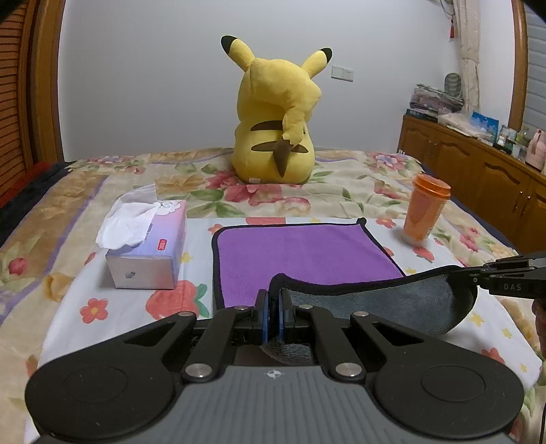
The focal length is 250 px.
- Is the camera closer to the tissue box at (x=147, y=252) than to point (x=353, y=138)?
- yes
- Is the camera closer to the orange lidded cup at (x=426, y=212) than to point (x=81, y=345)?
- no
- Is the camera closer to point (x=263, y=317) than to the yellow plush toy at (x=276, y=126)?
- yes
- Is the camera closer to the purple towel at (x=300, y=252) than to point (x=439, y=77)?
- yes
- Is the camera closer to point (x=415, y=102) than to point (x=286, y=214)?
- no
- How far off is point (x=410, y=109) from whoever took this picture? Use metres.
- 1.59 metres
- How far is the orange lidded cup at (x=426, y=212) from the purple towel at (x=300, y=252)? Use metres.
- 0.25 metres
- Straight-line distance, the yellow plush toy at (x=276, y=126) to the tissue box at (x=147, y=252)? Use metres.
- 0.48 metres
